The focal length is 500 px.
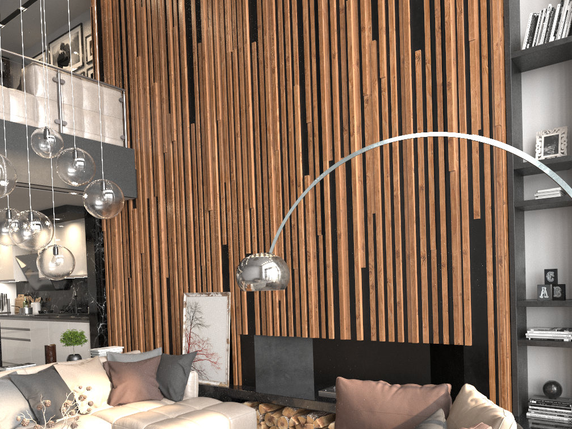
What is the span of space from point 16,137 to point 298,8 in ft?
10.1

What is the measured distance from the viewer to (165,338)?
576 centimetres

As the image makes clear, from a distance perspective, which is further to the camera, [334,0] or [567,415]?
[334,0]

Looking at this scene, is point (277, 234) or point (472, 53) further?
point (472, 53)

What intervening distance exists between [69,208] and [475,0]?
17.1ft

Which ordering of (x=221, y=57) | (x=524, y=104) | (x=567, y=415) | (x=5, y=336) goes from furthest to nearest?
(x=5, y=336) > (x=221, y=57) > (x=524, y=104) > (x=567, y=415)

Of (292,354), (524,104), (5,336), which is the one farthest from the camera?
(5,336)

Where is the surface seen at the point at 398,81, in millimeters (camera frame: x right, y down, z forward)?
(919, -1068, 4295)

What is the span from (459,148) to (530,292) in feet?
4.22

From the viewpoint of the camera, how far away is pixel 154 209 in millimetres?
6084

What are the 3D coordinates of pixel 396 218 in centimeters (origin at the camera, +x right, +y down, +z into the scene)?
(91, 4, 415)

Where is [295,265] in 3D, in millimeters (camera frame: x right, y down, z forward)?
(92, 480, 4729)

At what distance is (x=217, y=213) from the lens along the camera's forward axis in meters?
5.40

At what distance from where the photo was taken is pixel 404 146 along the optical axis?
4.18m

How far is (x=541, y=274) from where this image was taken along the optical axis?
153 inches

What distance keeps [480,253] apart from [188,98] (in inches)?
145

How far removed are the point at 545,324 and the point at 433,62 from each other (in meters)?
2.24

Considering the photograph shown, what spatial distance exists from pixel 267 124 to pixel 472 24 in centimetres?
199

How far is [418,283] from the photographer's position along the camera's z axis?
4.00 meters

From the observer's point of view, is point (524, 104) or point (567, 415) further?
point (524, 104)

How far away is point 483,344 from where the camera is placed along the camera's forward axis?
3.64 metres

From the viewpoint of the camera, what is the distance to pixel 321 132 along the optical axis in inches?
186

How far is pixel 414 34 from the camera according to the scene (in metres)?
4.25
